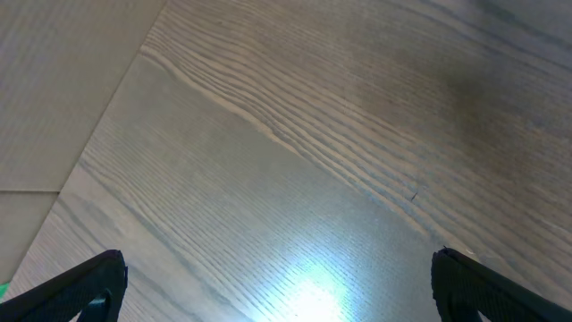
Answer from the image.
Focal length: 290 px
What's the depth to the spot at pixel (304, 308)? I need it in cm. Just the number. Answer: 31.7
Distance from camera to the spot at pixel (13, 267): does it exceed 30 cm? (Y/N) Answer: Y
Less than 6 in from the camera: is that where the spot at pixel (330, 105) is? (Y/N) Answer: N
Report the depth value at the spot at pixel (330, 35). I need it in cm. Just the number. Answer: 34.0
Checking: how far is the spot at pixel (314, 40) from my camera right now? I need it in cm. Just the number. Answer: 34.5
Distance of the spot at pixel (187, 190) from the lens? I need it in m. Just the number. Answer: 0.376
